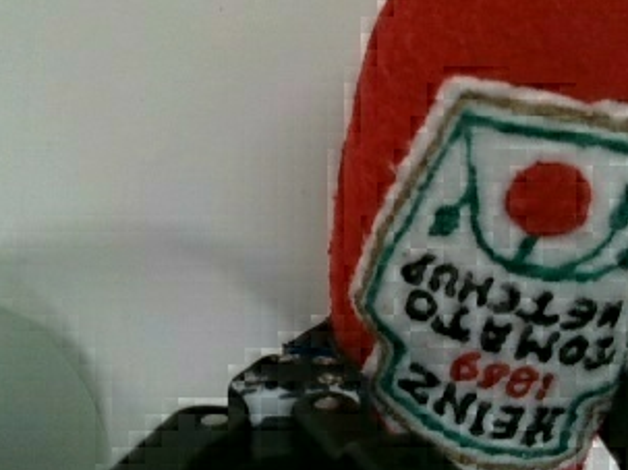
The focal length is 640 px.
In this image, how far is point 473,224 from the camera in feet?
0.360

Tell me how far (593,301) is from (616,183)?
0.072ft

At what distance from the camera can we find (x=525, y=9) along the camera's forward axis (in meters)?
0.099

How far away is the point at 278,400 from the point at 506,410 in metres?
0.044

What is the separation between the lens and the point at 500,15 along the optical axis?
0.100 meters

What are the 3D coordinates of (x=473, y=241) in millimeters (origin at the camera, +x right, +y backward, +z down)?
(28, -111, 1)

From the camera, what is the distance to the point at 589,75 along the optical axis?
0.100 meters

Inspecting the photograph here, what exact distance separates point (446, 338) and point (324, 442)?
0.032 m

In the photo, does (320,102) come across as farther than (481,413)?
Yes

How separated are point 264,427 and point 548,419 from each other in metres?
0.054

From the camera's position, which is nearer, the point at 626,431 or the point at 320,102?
the point at 626,431

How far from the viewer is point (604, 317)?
0.379ft

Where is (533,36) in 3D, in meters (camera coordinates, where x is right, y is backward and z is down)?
(0.034, -0.099, -0.031)

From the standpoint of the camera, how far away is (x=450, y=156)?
107 mm

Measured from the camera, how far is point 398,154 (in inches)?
4.35

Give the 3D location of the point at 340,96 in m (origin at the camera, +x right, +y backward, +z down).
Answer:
(0.008, -0.187, -0.041)

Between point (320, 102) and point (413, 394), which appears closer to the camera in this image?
point (413, 394)

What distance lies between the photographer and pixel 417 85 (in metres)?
0.106

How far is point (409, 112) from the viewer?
0.353ft

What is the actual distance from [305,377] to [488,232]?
43 mm

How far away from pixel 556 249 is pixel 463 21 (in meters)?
0.041
